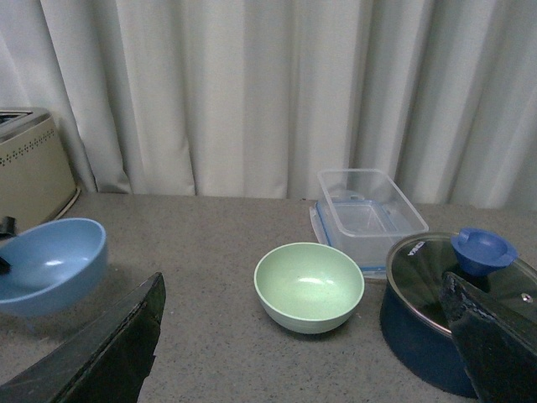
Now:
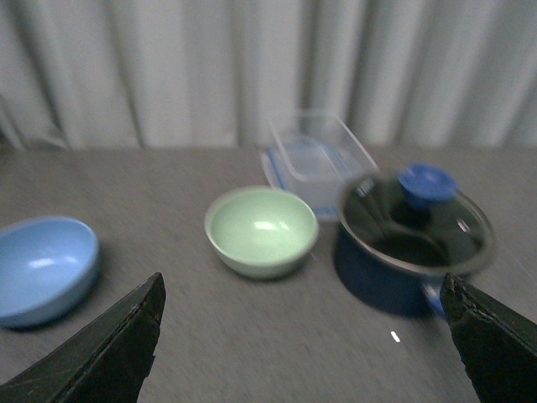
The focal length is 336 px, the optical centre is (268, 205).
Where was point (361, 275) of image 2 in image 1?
[410, 341]
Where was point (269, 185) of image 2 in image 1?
[316, 239]
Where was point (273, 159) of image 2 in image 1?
[320, 214]
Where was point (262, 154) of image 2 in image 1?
[310, 208]
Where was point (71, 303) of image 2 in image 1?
hidden
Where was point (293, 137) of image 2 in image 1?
[341, 193]
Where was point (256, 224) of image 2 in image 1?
[301, 278]
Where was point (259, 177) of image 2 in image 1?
[306, 230]
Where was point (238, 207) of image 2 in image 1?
[285, 260]
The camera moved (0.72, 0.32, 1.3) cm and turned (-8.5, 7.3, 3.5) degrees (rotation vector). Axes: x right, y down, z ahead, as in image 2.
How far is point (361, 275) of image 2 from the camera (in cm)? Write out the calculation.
In image 1: (410, 341)
Lens distortion: small
Without the rotation = (410, 341) rotated by (8.5, -7.3, -3.5) degrees = (363, 275)
Parallax in x = 363 - 361 = 2 px, too small to triangulate
Estimated depth ≈ 37.2 cm
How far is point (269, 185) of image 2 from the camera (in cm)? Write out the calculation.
In image 1: (316, 239)
Lens distortion: small
Without the rotation = (316, 239) rotated by (8.5, -7.3, -3.5) degrees = (273, 187)
Parallax in x = 273 - 269 = 4 px, too small to triangulate
Estimated depth ≈ 57.4 cm
